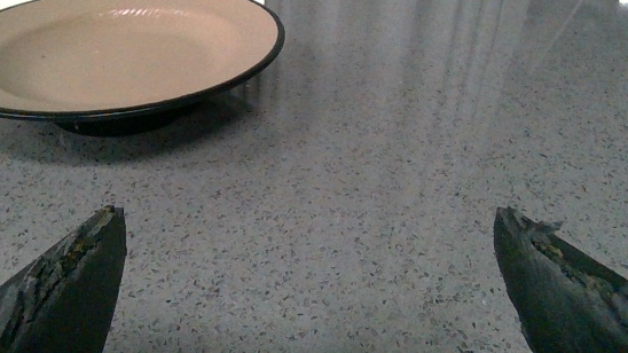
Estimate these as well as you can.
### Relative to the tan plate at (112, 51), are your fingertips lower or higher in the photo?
Lower

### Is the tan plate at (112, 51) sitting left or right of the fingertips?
Left

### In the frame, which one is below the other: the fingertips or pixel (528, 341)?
Pixel (528, 341)

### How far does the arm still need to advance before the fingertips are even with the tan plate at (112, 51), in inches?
10.0 in

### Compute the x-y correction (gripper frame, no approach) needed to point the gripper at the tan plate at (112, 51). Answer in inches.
Left 4.9 in / down 2.4 in

